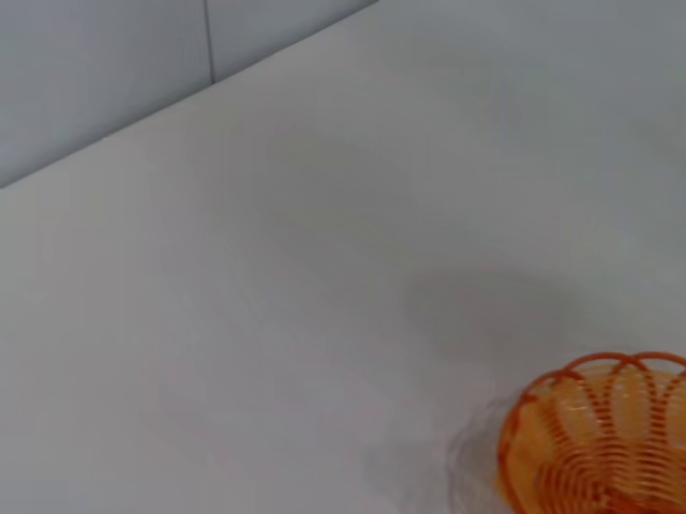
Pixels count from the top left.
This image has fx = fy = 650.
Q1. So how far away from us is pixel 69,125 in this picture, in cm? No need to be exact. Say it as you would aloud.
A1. Forty-four centimetres.

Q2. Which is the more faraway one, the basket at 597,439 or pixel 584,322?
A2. Pixel 584,322.

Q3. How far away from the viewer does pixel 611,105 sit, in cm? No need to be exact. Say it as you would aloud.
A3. Fifty-one centimetres.

